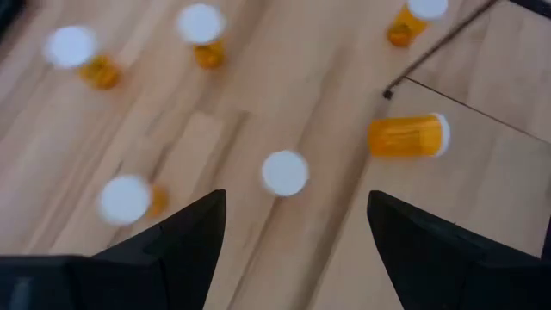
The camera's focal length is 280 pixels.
Would it be a mistake to describe the white cap at 201,21 as being to the left of the bottle at 422,12 in this photo? No
If the white cap at 201,21 stays put and the bottle at 422,12 is nudged so they separate, which way is the bottle at 422,12 nudged, right or left, as the camera sees it? Right
